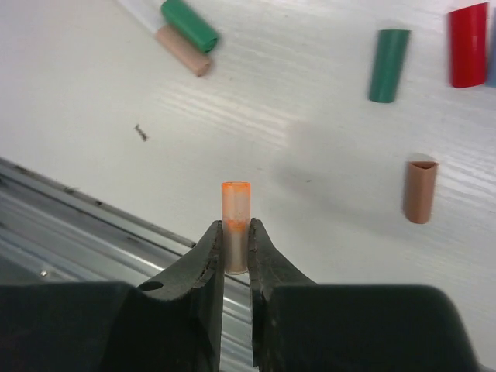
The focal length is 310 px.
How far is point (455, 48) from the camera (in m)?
0.124
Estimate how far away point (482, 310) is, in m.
0.170
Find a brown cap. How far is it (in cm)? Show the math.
Location: (167, 35)
Edges: (160, 29), (207, 70)
Span in pixels = sqrt((207 - 160)^2 + (70 - 29)^2) = 62 px
Actual span ≈ 3.3 cm
Distance = focal length * actual span / span in pixels = 310 * 3.3 / 62 = 16.5 cm
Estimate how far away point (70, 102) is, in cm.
21.5
